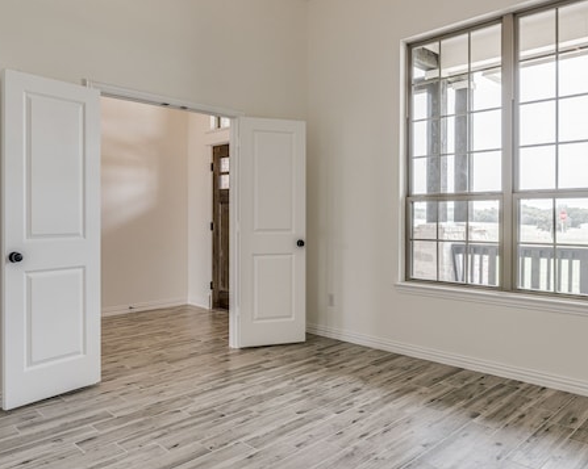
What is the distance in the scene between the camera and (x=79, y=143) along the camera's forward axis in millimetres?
3320

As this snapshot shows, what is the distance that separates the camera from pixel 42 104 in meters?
3.13

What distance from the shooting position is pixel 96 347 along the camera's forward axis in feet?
11.4

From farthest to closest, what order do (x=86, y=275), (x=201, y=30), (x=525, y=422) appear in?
(x=201, y=30) > (x=86, y=275) > (x=525, y=422)

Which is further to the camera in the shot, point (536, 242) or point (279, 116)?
point (279, 116)

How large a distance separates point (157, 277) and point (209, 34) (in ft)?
10.9

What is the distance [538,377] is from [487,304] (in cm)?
63

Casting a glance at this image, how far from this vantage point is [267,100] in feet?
15.3

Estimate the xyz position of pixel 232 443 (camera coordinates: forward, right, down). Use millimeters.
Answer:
(2576, -330, 1128)

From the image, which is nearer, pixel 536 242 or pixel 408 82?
pixel 536 242

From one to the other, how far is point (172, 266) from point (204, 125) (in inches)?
76.7

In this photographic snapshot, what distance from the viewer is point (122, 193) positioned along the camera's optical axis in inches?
236

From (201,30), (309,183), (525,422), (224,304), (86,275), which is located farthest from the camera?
(224,304)

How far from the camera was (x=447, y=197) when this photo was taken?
3981 millimetres

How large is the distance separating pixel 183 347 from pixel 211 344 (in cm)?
26

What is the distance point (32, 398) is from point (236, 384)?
4.29 feet

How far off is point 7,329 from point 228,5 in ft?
10.6

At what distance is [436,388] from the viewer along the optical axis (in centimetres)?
336

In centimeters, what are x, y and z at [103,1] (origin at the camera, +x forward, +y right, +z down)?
(356, -142, -174)

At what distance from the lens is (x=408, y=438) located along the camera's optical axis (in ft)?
8.54

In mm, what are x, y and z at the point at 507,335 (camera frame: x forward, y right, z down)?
(3548, 1640, 777)

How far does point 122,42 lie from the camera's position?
3680 mm

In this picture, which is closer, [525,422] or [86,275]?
[525,422]
